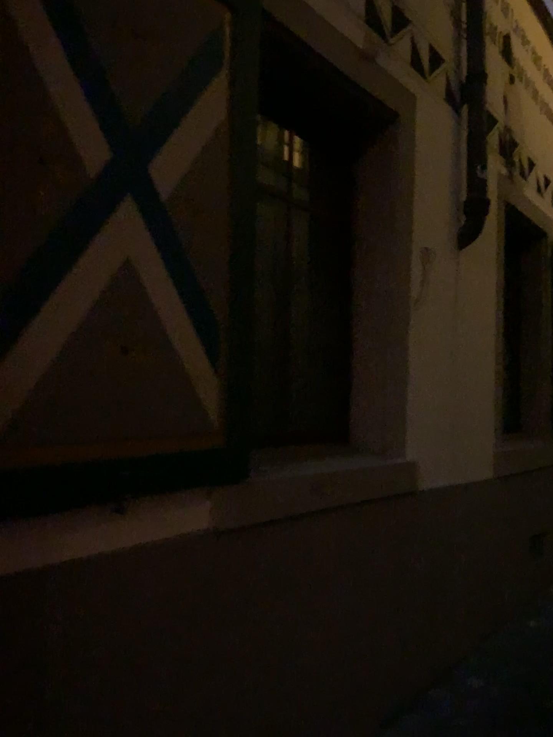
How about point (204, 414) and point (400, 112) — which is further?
point (400, 112)

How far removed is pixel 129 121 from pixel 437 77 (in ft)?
6.91

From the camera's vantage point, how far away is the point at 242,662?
1.83 metres

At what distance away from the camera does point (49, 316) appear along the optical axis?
133cm

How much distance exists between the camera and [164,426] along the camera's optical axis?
5.25ft

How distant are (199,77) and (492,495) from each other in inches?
112

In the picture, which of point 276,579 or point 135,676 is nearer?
point 135,676

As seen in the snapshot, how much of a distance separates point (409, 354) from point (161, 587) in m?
1.64

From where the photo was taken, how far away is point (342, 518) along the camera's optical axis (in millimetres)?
2301

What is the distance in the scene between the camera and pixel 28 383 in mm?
1295

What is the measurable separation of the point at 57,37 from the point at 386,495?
1989mm

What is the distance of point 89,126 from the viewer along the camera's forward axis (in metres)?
1.41

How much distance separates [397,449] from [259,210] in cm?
119

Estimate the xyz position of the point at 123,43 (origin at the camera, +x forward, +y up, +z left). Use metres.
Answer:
(1.50, 0.78, 0.37)

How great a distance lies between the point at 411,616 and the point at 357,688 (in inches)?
19.4

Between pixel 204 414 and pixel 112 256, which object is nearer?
pixel 112 256

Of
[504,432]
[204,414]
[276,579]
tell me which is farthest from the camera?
[504,432]

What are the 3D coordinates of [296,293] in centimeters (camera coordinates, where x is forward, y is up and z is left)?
(256, 28, -9)

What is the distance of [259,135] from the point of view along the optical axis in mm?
2693

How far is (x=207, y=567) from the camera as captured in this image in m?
1.73

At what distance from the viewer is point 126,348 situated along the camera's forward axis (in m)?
1.50

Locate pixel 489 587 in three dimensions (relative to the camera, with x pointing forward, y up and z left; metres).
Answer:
(3.50, -1.29, -1.22)

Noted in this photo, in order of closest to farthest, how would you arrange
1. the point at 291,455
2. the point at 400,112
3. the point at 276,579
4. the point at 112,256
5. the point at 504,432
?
the point at 112,256
the point at 276,579
the point at 291,455
the point at 400,112
the point at 504,432
